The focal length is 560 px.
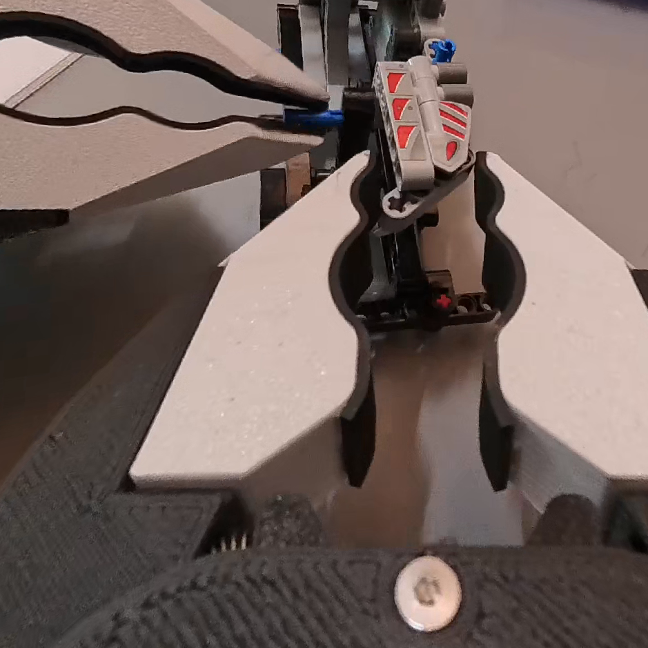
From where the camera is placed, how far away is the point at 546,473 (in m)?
0.071

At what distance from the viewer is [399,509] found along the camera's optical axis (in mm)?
166

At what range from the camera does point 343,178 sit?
0.377 ft

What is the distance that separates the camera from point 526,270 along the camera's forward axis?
0.089 metres

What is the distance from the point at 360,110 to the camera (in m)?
0.143

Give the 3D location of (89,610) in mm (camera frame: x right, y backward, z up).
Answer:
(-20, -64, -25)

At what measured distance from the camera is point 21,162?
12.4 cm

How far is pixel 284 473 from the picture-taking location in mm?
73

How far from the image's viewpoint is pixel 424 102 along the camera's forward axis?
0.130 m

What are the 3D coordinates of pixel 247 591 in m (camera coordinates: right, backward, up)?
(-0.006, -0.058, -0.023)

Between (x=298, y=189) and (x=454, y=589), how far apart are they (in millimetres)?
141

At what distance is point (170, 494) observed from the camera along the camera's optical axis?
0.071 meters

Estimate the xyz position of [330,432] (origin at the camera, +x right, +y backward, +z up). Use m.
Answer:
(0.002, -0.075, -0.012)
